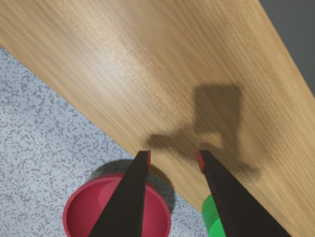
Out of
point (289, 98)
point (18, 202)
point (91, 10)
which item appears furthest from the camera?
point (18, 202)

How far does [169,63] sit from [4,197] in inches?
8.16

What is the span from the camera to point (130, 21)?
15.2 centimetres

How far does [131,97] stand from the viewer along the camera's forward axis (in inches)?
6.66

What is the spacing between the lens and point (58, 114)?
0.564 feet

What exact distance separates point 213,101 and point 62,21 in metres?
0.14

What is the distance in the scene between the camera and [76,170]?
0.19 meters

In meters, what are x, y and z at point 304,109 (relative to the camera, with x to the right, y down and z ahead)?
(0.131, -0.008, 0.174)

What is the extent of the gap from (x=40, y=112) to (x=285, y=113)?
0.22m

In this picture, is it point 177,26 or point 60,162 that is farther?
point 60,162

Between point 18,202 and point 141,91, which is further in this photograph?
point 18,202

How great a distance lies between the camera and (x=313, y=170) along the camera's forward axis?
19.3 centimetres

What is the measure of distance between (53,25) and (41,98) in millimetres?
61

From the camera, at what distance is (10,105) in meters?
0.17

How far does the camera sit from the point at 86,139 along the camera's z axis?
179 millimetres

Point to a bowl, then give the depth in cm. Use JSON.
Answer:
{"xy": [96, 200], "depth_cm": 19.3}

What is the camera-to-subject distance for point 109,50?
158 millimetres

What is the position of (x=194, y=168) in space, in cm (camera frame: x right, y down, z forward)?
(3.6, 4.8, 19.0)
